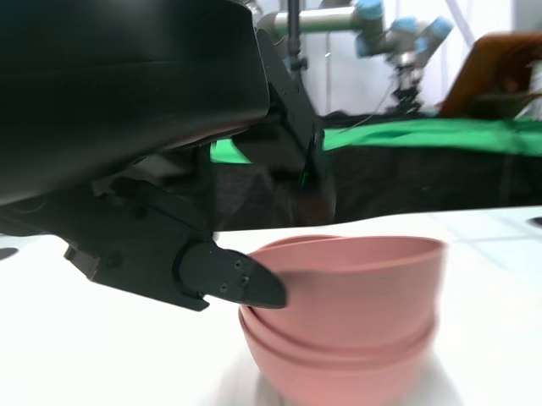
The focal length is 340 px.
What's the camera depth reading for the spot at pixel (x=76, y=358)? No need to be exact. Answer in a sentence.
The z-distance from the camera to the spot at pixel (x=76, y=358) is 0.25 metres.
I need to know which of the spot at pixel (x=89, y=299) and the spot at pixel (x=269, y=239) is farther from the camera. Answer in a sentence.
Of the spot at pixel (x=89, y=299) and the spot at pixel (x=269, y=239), the camera is farther from the spot at pixel (x=269, y=239).
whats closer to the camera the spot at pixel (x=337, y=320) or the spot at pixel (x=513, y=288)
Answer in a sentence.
Measured from the camera, the closer of the spot at pixel (x=337, y=320) and the spot at pixel (x=513, y=288) is the spot at pixel (x=337, y=320).
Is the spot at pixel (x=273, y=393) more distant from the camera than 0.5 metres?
no
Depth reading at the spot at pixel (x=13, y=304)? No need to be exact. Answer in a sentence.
The range from the camera to the spot at pixel (x=13, y=304) is 0.32 metres.
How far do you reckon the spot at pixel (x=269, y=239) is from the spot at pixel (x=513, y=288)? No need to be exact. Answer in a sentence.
The real-world distance between the spot at pixel (x=269, y=239) and the spot at pixel (x=513, y=288) is approximately 0.28 metres.
